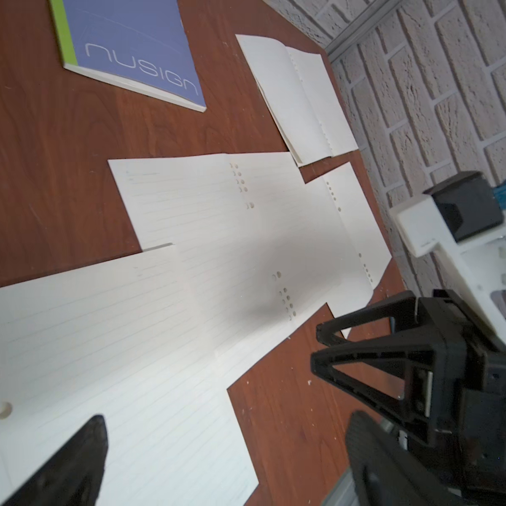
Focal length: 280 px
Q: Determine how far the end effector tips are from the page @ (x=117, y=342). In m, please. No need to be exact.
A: Around 0.13 m, I'd say.
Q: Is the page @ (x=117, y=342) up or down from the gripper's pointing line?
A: It's down.
